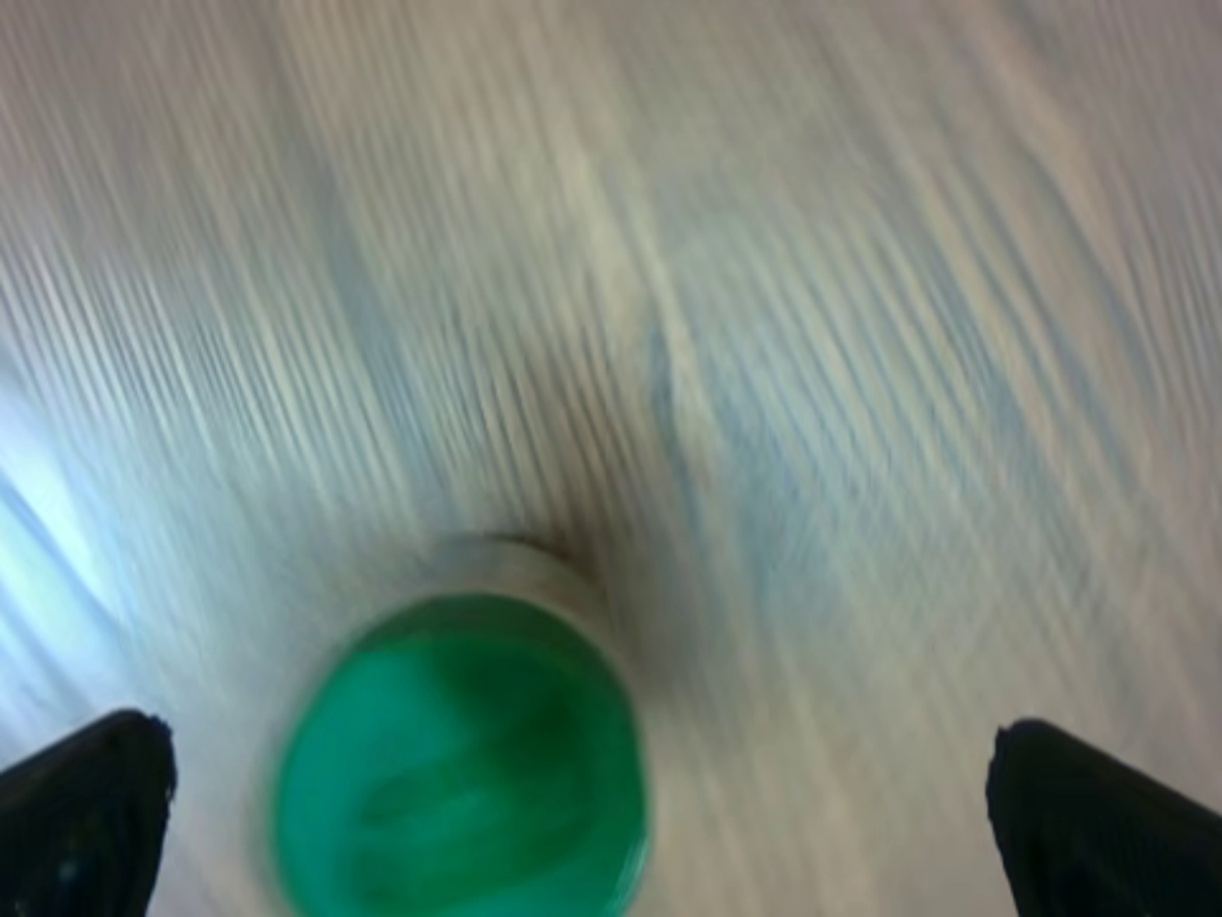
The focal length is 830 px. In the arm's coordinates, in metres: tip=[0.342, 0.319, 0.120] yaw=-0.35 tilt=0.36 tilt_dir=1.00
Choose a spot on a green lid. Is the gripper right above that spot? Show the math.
Green lid: pixel (439, 699)
Spot straight below the gripper: (561, 548)
Error right in the picture: about -0.022 m
Error up in the picture: about -0.009 m
Picture right, in the arm's axes = (cos(yaw), sin(yaw)) = (cos(-0.35), sin(-0.35)) = (0.939, -0.343)
Picture up, in the arm's axes = (-sin(yaw), cos(yaw)) = (0.343, 0.939)
Move = error right * picture right + error up * picture up = -0.022 * (0.939, -0.343) + (-0.009) * (0.343, 0.939) = (-0.024, -0.001) m
New position = tip + move = (0.342, 0.319) + (-0.024, -0.001) = (0.318, 0.318) m
Length of the move = sqrt((-0.024)^2 + (-0.001)^2) = 0.024 m
Lined up (within 0.02 m)? 0.024 >= 0.02, so no
